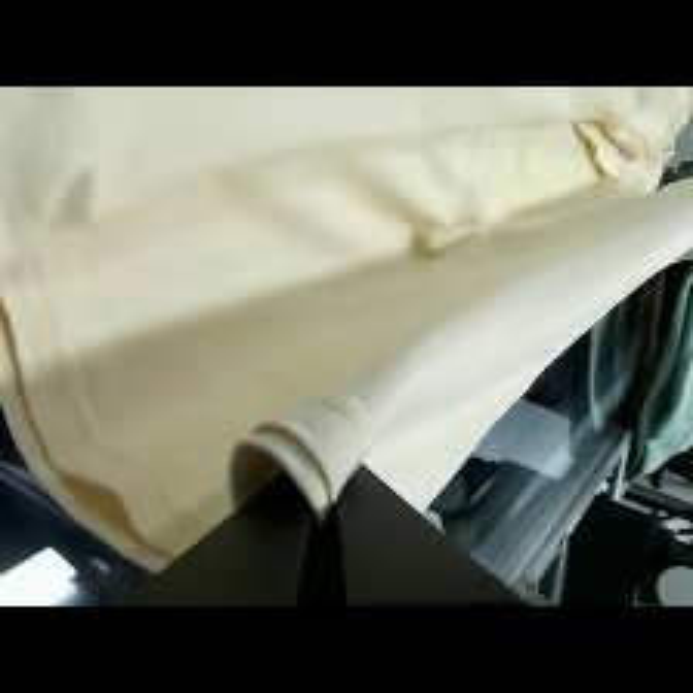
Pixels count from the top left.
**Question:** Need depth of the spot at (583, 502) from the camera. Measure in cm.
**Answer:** I'd estimate 79.8 centimetres.

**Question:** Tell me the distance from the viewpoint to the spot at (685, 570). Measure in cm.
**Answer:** 73.6 centimetres from the camera.

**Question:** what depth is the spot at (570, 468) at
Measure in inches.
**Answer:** Approximately 31.0 inches.

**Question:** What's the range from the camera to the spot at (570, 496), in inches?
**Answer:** I'd estimate 31.4 inches.

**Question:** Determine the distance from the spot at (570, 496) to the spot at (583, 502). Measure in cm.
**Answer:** I get 1.5 centimetres.

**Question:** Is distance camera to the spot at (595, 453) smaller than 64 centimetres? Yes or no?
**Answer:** No.

